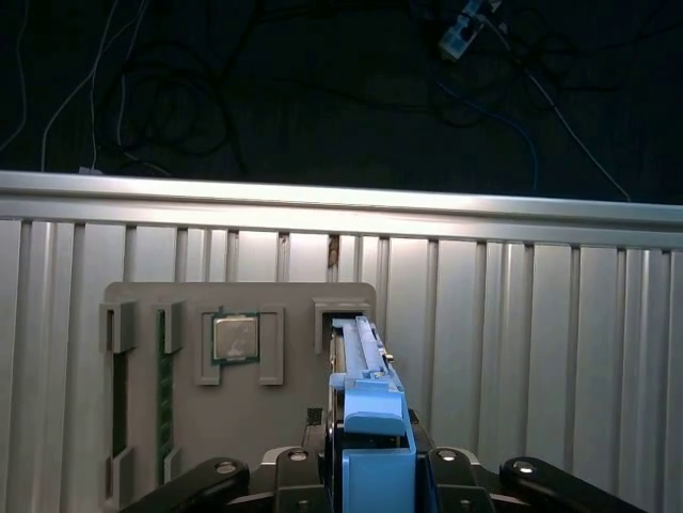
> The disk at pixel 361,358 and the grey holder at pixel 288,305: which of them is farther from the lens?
the grey holder
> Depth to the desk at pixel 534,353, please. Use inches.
13.5 in
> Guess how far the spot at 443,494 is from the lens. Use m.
0.092 m
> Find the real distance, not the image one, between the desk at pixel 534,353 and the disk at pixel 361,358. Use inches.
9.1 in
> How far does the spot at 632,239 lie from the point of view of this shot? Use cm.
34.8 cm
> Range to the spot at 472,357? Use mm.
342 mm
